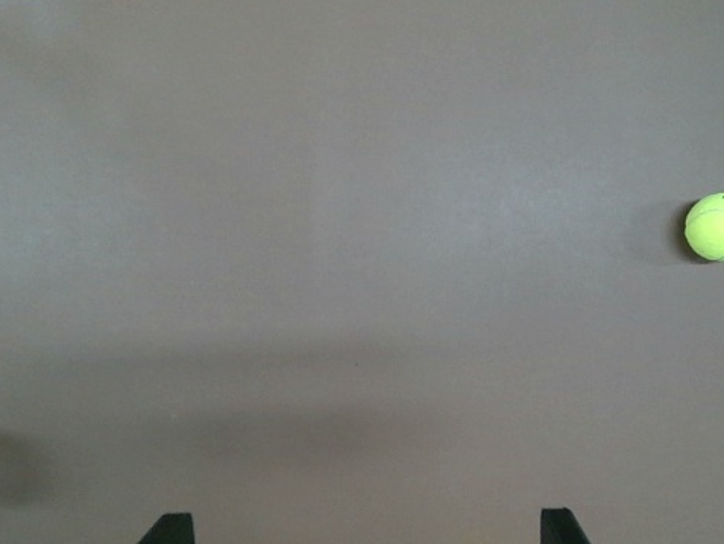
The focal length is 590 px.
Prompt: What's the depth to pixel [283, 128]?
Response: ~0.63 meters

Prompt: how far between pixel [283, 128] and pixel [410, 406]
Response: ~0.32 meters

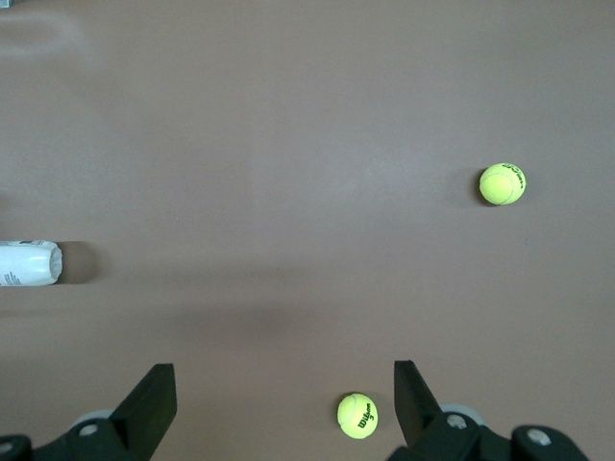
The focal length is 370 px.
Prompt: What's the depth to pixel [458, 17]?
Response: ~0.61 meters

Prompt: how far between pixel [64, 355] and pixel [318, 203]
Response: ~0.54 meters

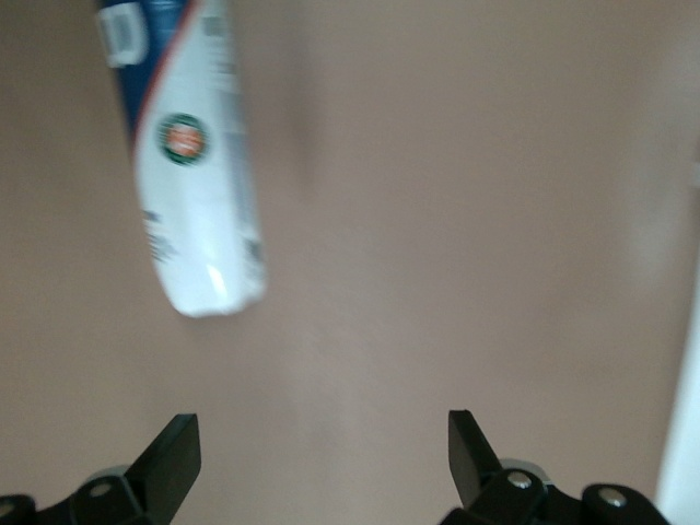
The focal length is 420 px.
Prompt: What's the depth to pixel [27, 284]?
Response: ~0.33 meters

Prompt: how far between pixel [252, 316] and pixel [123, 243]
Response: ~0.12 meters

